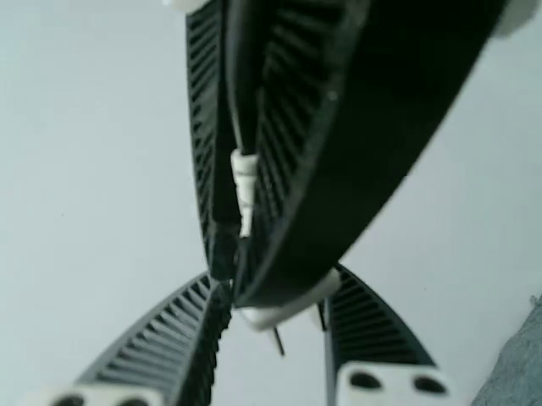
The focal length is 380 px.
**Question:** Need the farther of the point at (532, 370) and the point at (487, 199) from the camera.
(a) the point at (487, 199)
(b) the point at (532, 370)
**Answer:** (a) the point at (487, 199)

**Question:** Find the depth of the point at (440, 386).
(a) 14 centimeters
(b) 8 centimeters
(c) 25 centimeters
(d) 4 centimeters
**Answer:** (b) 8 centimeters

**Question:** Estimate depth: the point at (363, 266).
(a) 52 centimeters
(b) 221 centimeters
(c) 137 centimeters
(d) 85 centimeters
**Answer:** (a) 52 centimeters

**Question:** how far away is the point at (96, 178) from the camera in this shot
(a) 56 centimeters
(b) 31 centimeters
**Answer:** (a) 56 centimeters

